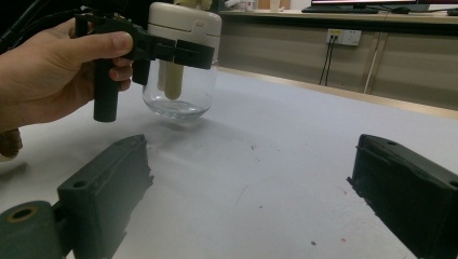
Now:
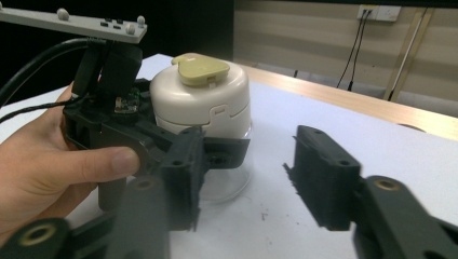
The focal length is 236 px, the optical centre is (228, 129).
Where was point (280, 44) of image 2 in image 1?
[260, 65]
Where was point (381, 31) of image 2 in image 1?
[347, 54]
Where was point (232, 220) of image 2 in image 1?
[229, 150]
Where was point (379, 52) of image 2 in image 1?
[346, 72]
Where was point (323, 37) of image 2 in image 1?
[298, 58]
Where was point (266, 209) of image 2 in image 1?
[254, 144]
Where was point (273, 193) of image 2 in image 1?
[260, 135]
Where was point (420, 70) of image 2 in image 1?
[381, 88]
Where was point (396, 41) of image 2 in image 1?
[360, 63]
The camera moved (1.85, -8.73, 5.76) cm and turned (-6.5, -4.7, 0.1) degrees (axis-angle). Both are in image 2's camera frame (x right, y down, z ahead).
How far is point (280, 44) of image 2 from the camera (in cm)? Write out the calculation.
Match in image 1: (260, 65)
Lens distortion: small
Corrected for the turn = (260, 65) rotated by (6.5, 4.7, -0.1) degrees = (282, 34)
Shift in y = 34 − 44 = -10 px
Pixels from centre = 34 − 129 = -95 px
Depth = (focal length × move down − pixels from centre × move ahead) / shift = (236 × (-8.73) − (-95) × 5.76) / (-10) = (-2060.28 − (-547.2)) / (-10) = -1513.08 / (-10) = 151.3 cm
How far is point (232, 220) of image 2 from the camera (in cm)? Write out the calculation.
Match in image 1: (229, 150)
Lens distortion: small
Corrected for the turn = (229, 150) rotated by (6.5, 4.7, -0.1) degrees = (248, 123)
Shift in y = 123 − 220 = -97 px
Pixels from centre = 123 − 129 = -6 px
Depth = (focal length × move down − pixels from centre × move ahead) / shift = (236 × (-8.73) − (-6) × 5.76) / (-97) = (-2060.28 − (-34.56)) / (-97) = -2025.72 / (-97) = 20.9 cm
